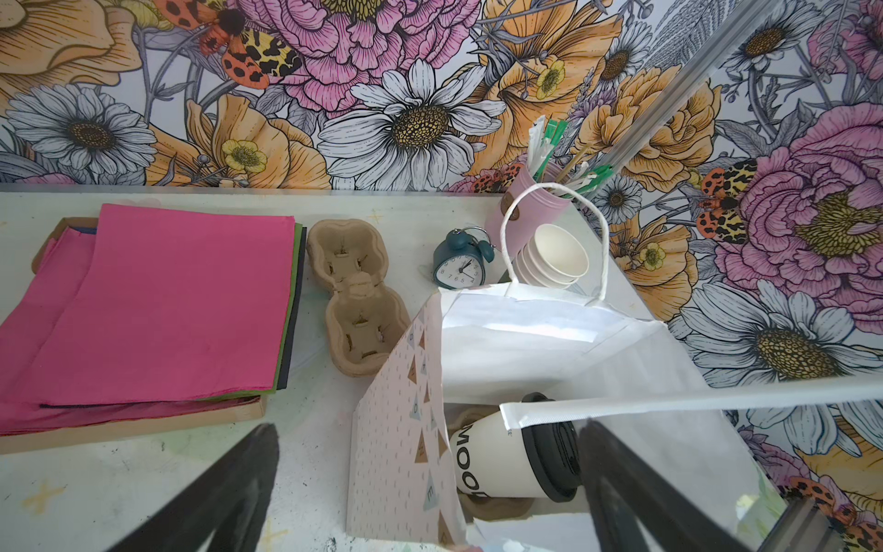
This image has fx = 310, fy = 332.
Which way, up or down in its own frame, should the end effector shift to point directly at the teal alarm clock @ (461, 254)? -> Down.
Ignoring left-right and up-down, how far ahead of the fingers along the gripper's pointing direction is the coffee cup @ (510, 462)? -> Approx. 117 mm.
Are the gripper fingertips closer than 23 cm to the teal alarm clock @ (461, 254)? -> No.
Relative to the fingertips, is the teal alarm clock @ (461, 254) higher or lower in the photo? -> Higher.
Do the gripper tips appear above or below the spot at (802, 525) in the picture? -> Above.
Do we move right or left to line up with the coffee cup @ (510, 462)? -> Right.
